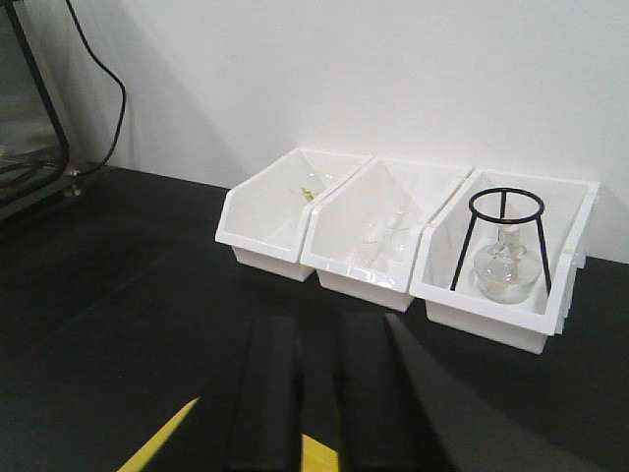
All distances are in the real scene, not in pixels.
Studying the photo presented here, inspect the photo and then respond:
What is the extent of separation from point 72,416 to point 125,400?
5.8cm

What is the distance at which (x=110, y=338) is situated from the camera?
25.94 inches

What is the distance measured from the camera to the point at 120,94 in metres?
1.07

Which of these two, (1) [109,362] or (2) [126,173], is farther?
(2) [126,173]

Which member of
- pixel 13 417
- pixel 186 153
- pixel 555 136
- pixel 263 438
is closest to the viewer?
pixel 263 438

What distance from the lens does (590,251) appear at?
672 millimetres

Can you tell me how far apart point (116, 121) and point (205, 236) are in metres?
0.45

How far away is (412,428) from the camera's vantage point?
0.254 ft

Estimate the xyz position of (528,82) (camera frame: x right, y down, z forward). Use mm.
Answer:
(264, -172, 611)

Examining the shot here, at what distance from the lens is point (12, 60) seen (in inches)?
37.13

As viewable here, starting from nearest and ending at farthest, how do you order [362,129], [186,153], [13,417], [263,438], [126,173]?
[263,438] → [13,417] → [362,129] → [186,153] → [126,173]

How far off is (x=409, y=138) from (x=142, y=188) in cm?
64.9

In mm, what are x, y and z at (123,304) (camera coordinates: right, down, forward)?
(-284, 125, 724)

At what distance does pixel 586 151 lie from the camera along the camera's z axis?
613 mm

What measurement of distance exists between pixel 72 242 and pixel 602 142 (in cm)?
87.7

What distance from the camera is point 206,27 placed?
84.9 centimetres

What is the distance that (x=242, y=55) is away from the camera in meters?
0.84

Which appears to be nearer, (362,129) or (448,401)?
(448,401)

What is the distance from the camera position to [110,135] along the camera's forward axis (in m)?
1.17

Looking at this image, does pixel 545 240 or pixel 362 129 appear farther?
pixel 362 129

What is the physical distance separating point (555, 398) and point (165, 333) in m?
0.47

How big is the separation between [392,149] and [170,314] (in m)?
0.41

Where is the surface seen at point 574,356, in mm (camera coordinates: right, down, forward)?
(279, 147, 530)
